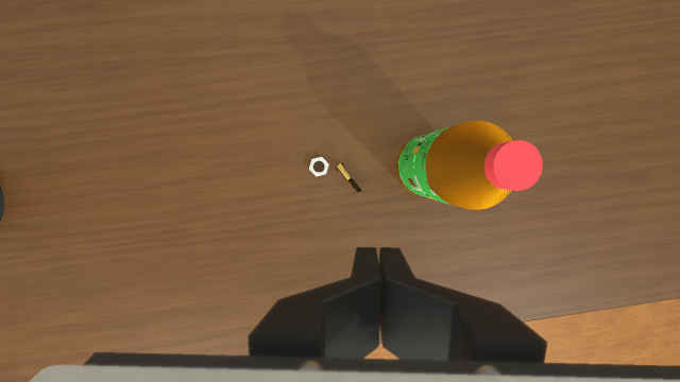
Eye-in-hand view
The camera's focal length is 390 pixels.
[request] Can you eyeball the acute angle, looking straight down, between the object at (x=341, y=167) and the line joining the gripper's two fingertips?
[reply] 50 deg
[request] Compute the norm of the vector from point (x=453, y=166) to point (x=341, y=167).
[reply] 16 cm
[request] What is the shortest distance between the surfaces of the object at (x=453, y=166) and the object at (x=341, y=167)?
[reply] 4 cm
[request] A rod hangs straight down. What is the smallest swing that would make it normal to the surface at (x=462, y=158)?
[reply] 63 deg
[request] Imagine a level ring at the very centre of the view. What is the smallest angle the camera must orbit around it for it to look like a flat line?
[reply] 85 deg
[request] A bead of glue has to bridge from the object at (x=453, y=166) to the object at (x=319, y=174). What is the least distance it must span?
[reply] 7 cm
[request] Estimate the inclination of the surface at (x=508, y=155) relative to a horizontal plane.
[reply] 0 deg
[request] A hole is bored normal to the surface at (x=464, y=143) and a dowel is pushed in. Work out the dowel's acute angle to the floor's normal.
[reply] 63 deg
